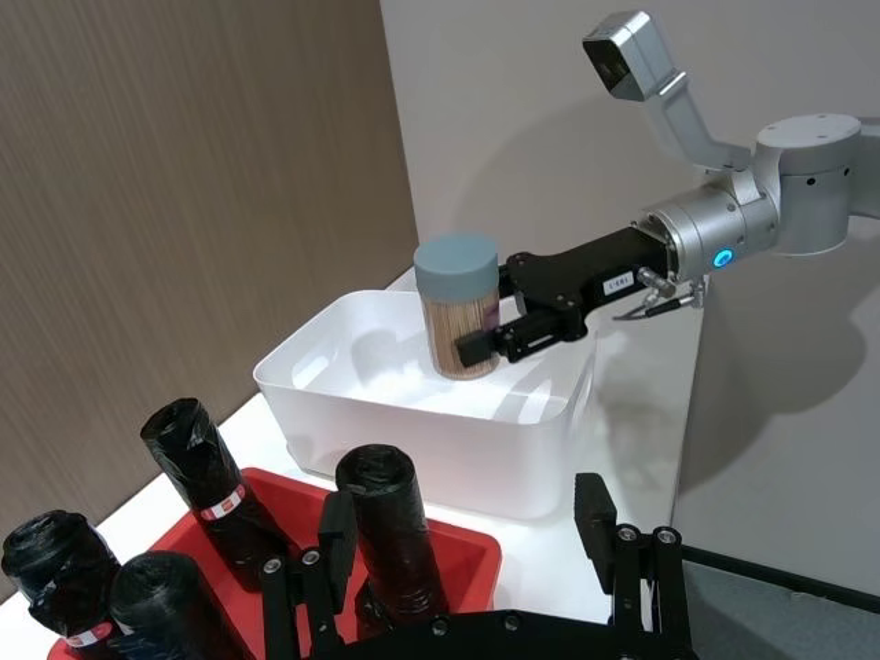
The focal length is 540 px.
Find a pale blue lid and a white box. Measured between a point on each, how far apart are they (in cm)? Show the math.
Pale blue lid: at (457, 264), depth ≈ 33.3 cm
White box: at (492, 440), depth ≈ 41.2 cm
Offset in the image plane ≈ 12.8 cm
Depth offset = 41.2 - 33.3 = 7.9 cm
Total distance = sqrt(offset in the image plane^2 + depth offset^2) = sqrt(12.8^2 + 7.9^2) = 15.0 cm
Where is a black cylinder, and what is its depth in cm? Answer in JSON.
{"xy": [182, 436], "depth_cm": 35.7}
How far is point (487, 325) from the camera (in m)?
0.35
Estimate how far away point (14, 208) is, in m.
0.43
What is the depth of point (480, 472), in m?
0.44
